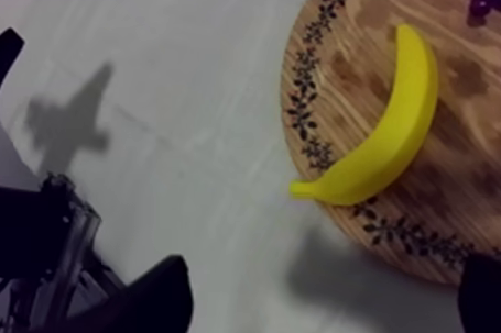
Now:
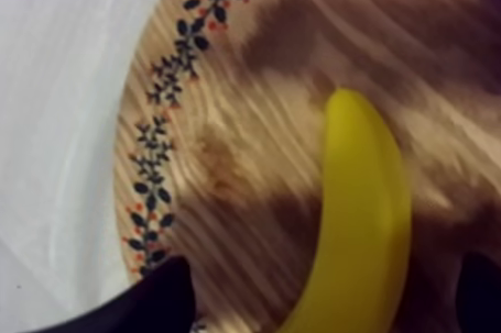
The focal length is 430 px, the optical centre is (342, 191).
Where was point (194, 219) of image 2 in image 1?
[329, 94]
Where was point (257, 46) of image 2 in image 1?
[360, 16]
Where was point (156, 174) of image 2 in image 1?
[308, 74]
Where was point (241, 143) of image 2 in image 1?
[353, 58]
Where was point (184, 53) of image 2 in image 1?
[323, 19]
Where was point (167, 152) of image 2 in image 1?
[314, 64]
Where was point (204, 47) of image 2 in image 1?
[334, 17]
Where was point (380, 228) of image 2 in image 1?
[423, 63]
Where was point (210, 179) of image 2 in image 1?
[338, 75]
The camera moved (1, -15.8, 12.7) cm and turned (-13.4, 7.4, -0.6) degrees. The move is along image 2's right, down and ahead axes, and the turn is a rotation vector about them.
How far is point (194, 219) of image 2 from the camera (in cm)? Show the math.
Match in image 1: (329, 94)
Lens distortion: too large to triangulate
Depth by eye ~ 16.4 cm
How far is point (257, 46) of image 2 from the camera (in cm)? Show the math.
Match in image 1: (360, 16)
Lens distortion: too large to triangulate
Depth by eye ~ 15.6 cm
